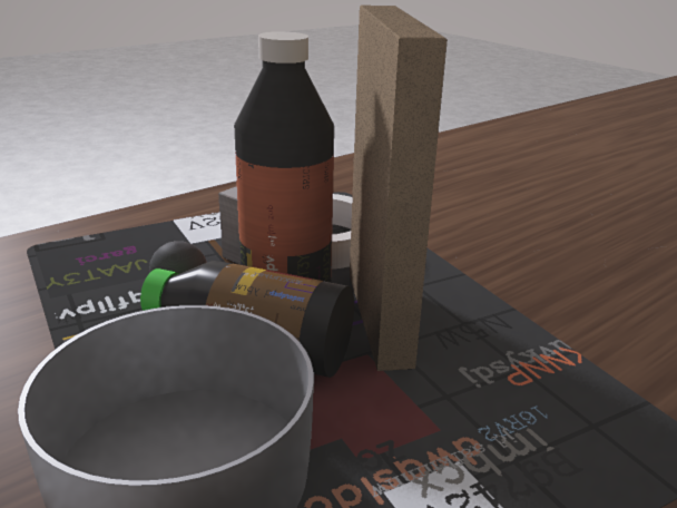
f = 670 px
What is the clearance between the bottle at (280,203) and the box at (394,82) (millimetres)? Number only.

17

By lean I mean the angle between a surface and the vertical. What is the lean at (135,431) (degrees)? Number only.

90

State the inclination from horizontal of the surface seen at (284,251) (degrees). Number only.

90

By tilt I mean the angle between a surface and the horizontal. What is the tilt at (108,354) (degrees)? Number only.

88

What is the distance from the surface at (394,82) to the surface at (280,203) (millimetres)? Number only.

122

